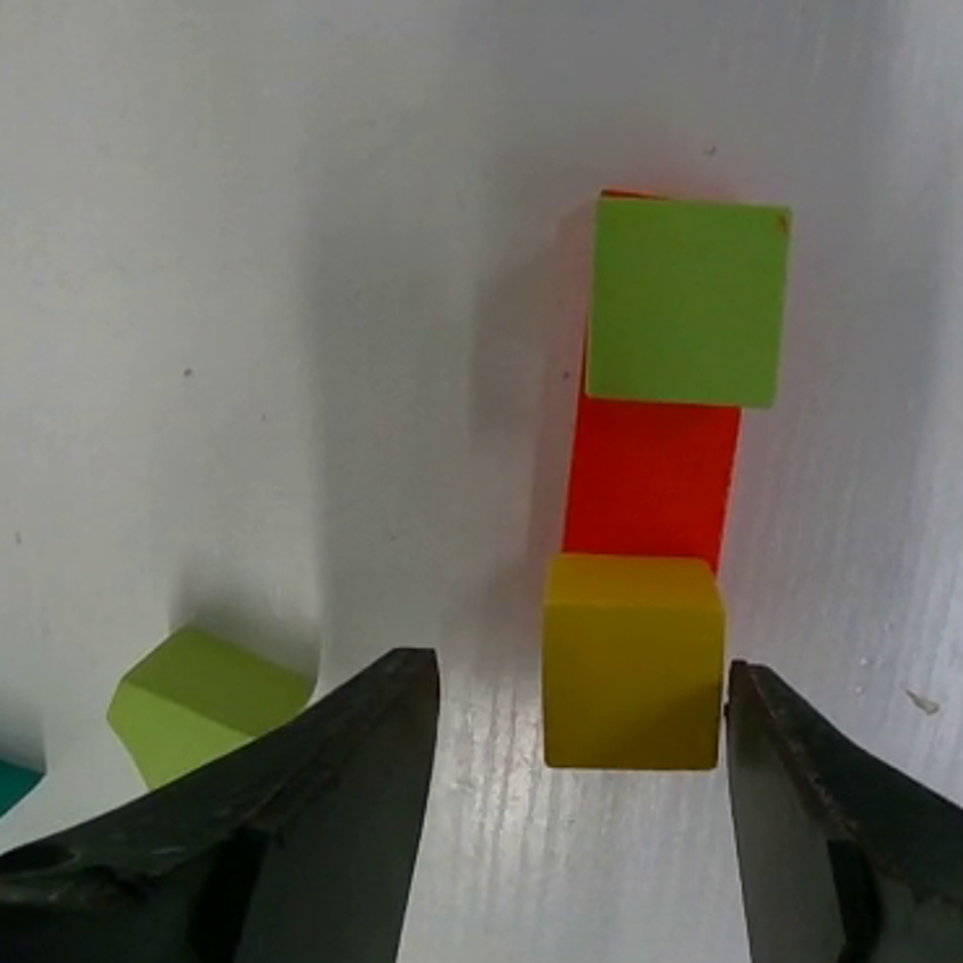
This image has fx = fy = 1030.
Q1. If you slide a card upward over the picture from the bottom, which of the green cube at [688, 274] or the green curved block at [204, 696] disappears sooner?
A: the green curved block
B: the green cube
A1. A: the green curved block

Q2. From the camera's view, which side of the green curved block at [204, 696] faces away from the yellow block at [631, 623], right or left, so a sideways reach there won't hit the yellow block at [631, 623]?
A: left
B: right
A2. A: left

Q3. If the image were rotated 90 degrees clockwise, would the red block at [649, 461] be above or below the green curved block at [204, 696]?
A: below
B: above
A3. A: below

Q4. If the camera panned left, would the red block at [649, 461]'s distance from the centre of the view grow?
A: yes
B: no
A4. A: yes

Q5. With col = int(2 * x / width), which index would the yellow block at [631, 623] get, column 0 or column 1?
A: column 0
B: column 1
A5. B: column 1

